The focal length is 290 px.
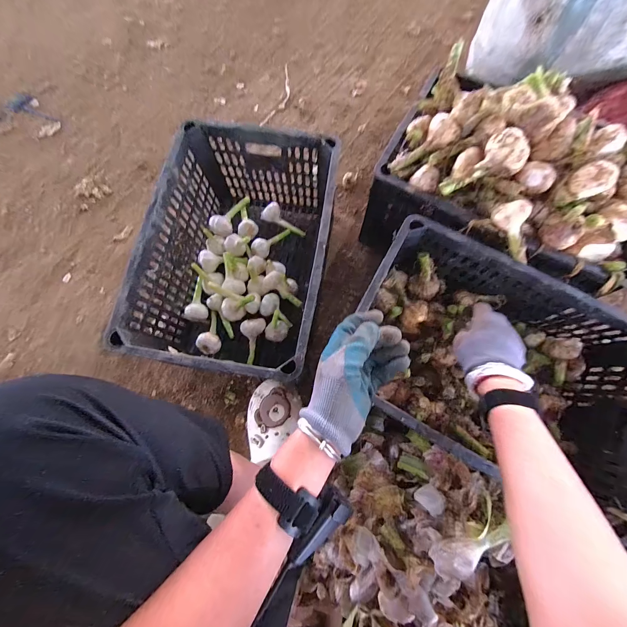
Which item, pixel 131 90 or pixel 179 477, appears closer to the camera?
pixel 179 477

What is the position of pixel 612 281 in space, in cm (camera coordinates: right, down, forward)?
(45.1, -4.8, 43.6)

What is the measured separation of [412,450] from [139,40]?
1.378 m

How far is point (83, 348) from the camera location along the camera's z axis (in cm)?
66.5

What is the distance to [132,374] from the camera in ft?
2.120

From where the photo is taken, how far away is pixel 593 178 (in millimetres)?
404

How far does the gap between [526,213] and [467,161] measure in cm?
11.9

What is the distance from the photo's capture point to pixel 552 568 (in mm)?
217

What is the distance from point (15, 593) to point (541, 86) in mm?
855

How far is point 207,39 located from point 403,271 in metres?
0.996

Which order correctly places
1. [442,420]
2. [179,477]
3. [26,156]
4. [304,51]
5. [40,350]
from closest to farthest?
[179,477] < [442,420] < [40,350] < [26,156] < [304,51]

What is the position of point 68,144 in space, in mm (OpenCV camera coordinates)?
(-696, -479, 820)

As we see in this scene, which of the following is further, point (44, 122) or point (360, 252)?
point (44, 122)

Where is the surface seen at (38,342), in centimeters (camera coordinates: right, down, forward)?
(-62.8, 6.5, 66.2)

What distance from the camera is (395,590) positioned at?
0.429 meters

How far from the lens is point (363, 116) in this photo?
2.701ft

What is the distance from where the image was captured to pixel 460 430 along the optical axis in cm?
50.1

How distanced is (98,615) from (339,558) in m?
0.401

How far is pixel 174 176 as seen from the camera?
0.518m

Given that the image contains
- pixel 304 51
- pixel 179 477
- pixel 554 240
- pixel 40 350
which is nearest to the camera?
pixel 179 477

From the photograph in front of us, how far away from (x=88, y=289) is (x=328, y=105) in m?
0.810

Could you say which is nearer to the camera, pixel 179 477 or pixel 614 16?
pixel 179 477

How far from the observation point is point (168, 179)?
0.503 meters
